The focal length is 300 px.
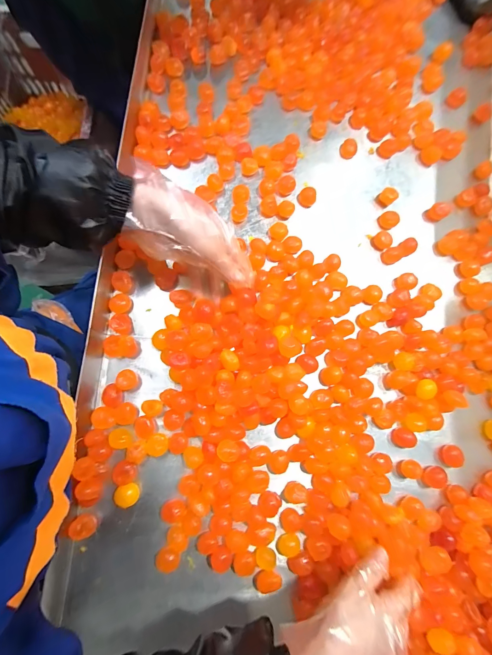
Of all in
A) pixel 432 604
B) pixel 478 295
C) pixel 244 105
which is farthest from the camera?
pixel 244 105

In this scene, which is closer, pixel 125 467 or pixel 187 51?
pixel 125 467

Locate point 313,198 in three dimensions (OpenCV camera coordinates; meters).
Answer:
(0.097, -0.185, 0.435)

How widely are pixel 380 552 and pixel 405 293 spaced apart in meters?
0.312

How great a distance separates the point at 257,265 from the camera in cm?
40.3

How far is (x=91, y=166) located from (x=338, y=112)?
386mm

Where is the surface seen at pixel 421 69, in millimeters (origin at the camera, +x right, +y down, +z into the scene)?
(278, -410, 482)

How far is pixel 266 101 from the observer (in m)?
0.466

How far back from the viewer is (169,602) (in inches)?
13.43

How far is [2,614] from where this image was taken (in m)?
0.202

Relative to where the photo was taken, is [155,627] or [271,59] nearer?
[155,627]

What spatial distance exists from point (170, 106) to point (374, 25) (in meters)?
0.352

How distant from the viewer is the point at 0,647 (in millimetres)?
194

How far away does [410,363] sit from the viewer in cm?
39.0

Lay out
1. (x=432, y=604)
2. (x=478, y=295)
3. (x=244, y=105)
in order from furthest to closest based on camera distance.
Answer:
(x=244, y=105), (x=478, y=295), (x=432, y=604)

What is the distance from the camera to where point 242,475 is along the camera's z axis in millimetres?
356

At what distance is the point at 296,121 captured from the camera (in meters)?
0.465

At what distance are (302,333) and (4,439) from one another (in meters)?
0.313

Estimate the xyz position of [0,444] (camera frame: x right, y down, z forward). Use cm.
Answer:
(-14.6, 7.0, 18.1)

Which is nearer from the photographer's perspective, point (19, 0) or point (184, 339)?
point (184, 339)

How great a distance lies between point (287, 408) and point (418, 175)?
1.335 ft

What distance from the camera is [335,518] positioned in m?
0.345

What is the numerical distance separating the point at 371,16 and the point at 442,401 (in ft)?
1.970
